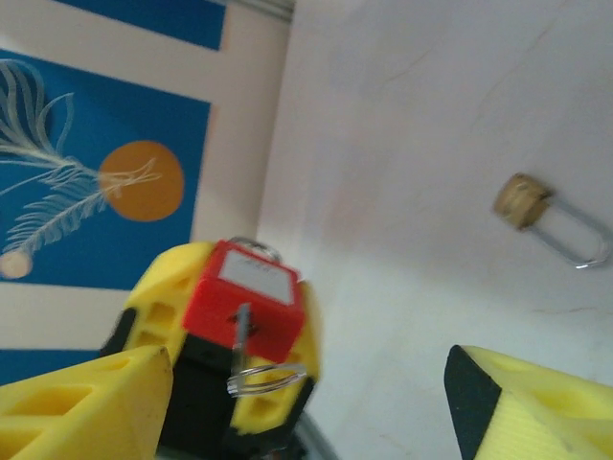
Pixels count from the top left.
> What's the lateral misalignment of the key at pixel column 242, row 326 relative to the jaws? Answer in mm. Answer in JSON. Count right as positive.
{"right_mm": -20}
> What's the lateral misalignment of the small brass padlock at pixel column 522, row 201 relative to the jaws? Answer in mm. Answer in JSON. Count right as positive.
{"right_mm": 132}
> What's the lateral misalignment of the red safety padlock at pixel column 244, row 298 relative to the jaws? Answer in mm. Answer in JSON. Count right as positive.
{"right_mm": -21}
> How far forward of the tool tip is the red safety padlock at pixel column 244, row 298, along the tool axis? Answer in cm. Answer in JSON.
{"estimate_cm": 3.0}
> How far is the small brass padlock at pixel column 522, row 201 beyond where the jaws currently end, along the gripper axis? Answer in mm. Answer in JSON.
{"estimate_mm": 146}
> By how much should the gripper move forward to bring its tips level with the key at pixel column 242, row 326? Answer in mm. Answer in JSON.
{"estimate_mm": 20}
